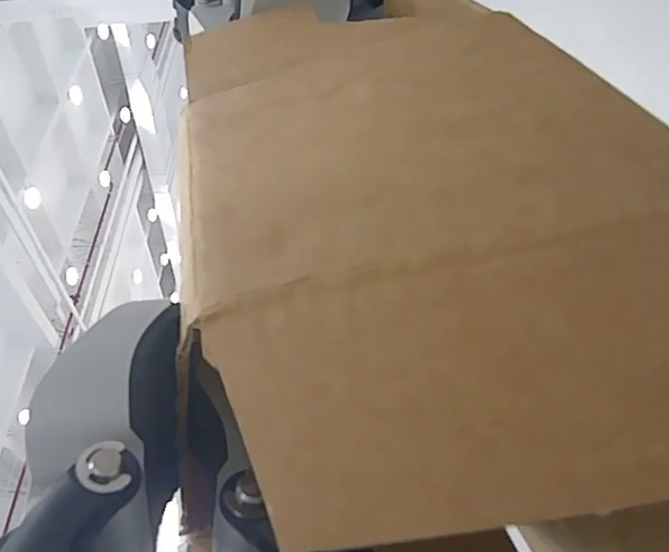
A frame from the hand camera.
[INFO] the spot at pixel (107,157) depth from viewpoint: 847.6 cm.
[INFO] front-most of the spot at pixel (218,277), the spot at pixel (122,173): The spot at pixel (218,277).
[INFO] larger camera distance the spot at pixel (309,92) or the spot at pixel (493,352): The spot at pixel (309,92).
[INFO] depth at the spot at pixel (450,126): 11.8 cm.
[INFO] the spot at pixel (500,379) range from camera: 8.0 cm.
